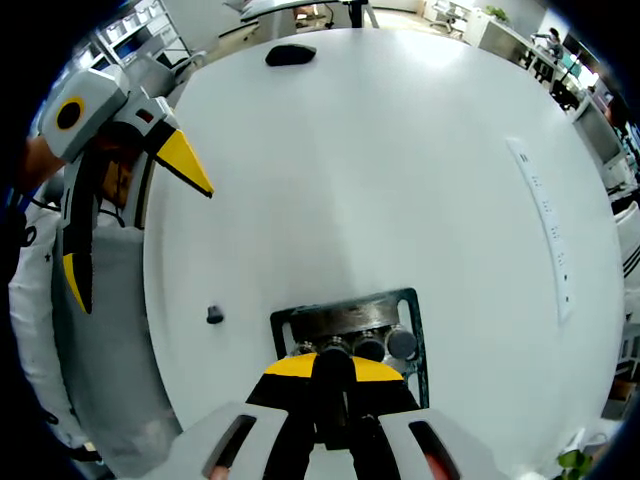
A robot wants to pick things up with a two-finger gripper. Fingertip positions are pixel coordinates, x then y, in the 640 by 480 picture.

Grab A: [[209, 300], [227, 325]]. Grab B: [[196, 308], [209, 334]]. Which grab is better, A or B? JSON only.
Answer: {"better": "A", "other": "misses"}

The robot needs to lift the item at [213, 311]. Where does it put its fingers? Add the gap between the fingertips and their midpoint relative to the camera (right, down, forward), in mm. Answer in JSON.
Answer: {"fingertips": [[215, 337], [219, 293]], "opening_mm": 47, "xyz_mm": [-117, 62, 192]}

